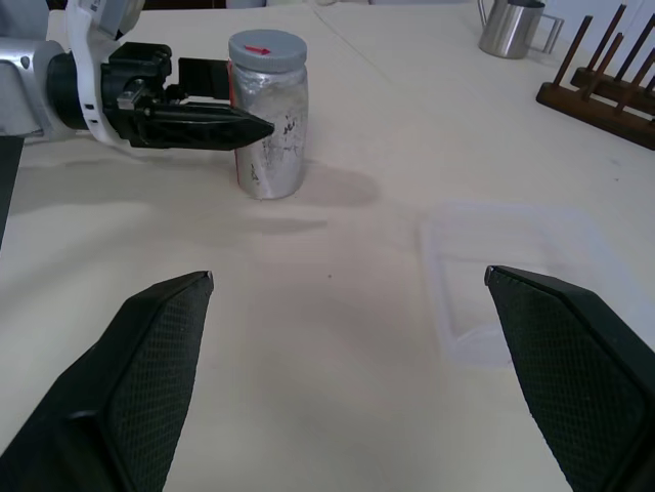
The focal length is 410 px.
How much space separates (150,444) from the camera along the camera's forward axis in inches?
2.63

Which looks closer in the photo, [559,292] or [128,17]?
[559,292]

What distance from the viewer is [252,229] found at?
28.6 cm

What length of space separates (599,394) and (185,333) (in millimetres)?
76

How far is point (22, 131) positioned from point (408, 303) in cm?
26.6

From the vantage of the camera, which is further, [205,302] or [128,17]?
[128,17]

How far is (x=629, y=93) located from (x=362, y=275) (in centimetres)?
40.0

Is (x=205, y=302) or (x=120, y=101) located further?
(x=120, y=101)

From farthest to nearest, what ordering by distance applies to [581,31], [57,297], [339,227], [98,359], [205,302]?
[581,31], [339,227], [57,297], [205,302], [98,359]

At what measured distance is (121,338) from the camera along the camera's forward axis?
67 millimetres

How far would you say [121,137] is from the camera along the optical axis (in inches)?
10.26

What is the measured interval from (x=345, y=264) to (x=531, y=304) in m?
0.186

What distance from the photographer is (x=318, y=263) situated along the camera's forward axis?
0.876 ft

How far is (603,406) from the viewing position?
0.063 metres

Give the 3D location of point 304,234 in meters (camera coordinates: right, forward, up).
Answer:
(-0.013, 0.286, 0.008)

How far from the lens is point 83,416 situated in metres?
0.055

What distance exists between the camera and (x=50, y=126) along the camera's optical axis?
25.8cm

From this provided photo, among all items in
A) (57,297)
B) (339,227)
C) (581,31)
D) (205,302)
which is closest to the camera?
(205,302)

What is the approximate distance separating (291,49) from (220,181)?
11.7cm

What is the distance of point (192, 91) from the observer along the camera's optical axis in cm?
30.6

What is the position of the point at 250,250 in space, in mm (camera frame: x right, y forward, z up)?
(-48, 271, -4)

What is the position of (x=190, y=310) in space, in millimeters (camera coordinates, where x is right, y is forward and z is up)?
(-29, 90, -14)

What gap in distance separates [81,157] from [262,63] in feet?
0.615
